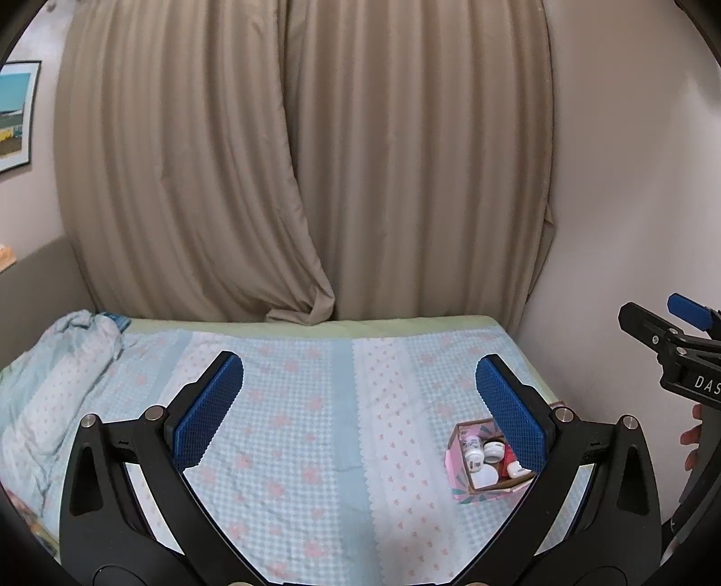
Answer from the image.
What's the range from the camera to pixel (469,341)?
around 96.5 centimetres
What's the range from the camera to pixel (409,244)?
around 92.3 centimetres
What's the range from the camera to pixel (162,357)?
around 82.1 centimetres
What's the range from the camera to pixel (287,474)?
around 51.7 centimetres
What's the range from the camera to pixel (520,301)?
around 98.9 centimetres
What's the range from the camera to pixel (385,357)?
around 92.0 centimetres
